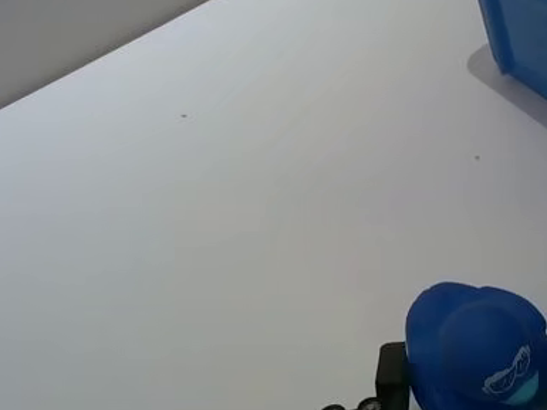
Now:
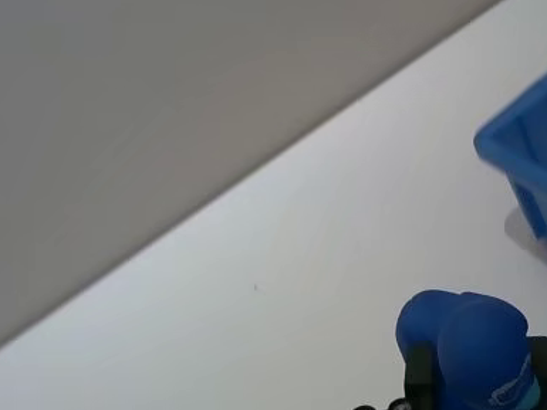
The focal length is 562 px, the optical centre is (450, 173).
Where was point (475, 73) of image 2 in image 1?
out of view
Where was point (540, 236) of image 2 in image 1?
[506, 72]
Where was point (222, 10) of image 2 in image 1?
out of view
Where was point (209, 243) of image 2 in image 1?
[141, 73]
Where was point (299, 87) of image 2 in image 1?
out of view
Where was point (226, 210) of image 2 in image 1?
[164, 44]
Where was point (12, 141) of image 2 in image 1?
out of view
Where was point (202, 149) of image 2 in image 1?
out of view
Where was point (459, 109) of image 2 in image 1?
out of view
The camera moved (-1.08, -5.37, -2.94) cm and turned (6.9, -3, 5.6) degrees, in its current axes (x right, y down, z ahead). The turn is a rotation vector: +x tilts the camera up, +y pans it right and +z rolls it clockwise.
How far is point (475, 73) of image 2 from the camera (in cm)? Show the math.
Same point in image 1: out of view, so can't triangulate
Depth by eye ≈ 46.3 cm
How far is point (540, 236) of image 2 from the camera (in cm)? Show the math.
Same point in image 1: (506, 72)
Lens distortion: small
With the camera's turn undone = (506, 72) rotated by (-6.9, 3, -5.6) degrees = (528, 134)
Parallax in y = 134 - 236 = -102 px
Pixels from centre = 134 - 173 = -39 px
Depth = (focal length · move down - pixels from centre · move ahead) / parallax = (562 · (-5.37) - (-39) · (-2.94)) / (-102) = (-3017.94 - 114.66) / (-102) = -3132.6 / (-102) = 30.7 cm
